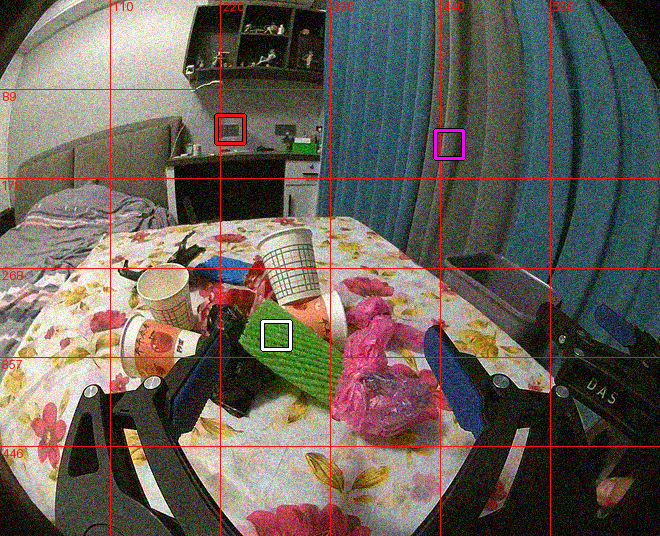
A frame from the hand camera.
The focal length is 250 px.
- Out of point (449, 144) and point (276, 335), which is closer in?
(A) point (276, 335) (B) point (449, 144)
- (A)
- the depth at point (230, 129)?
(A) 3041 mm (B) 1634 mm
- (B)
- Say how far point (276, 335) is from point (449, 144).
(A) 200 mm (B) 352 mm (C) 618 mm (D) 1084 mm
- (C)
